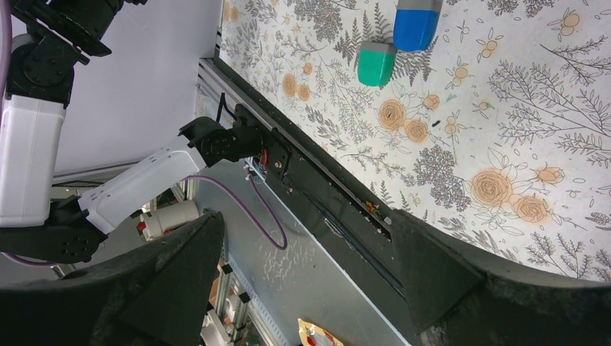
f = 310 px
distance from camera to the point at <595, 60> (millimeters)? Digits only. 253
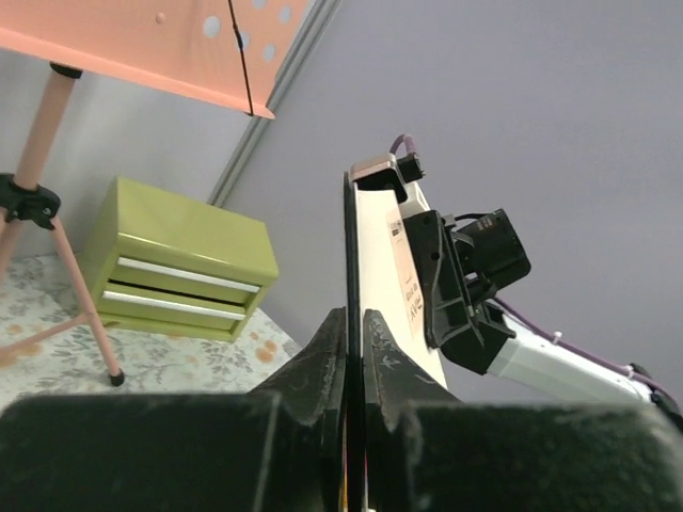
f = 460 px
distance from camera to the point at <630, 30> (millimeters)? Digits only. 715
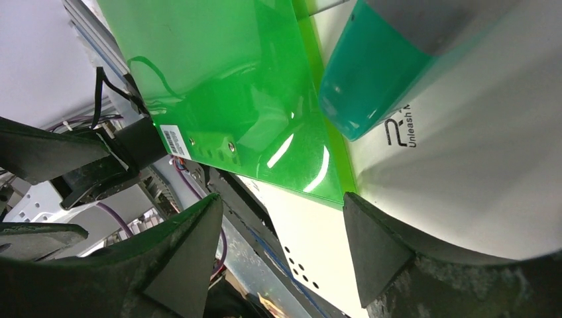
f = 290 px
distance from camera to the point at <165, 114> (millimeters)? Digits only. 330
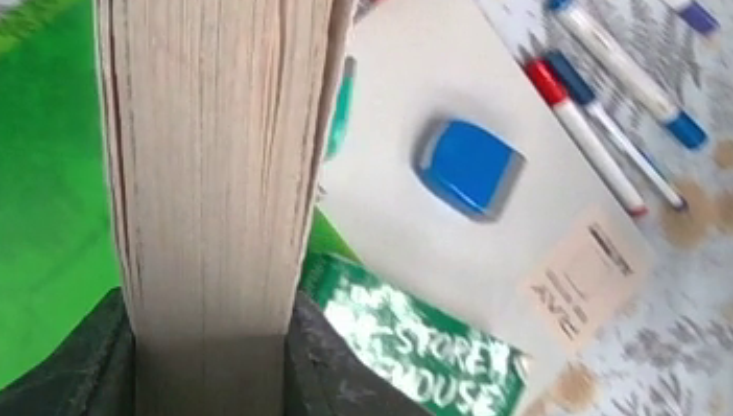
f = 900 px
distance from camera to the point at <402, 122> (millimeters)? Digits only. 521
